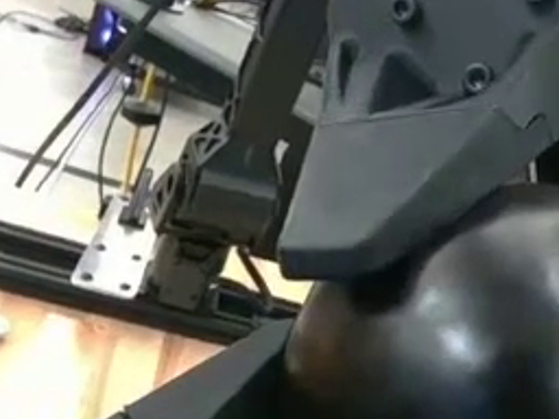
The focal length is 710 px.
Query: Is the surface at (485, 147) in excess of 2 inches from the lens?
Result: yes
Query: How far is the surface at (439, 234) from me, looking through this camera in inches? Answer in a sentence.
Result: The surface at (439, 234) is at a depth of 3.1 inches.
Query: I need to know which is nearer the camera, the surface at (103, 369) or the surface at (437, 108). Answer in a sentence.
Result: Between the surface at (103, 369) and the surface at (437, 108), the one more in the foreground is the surface at (437, 108).
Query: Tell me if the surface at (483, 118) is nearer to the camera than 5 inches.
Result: yes
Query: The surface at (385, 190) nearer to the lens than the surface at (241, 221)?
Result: yes
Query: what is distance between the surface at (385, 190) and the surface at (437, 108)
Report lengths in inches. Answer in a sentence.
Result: The distance of the surface at (385, 190) from the surface at (437, 108) is about 0.8 inches.
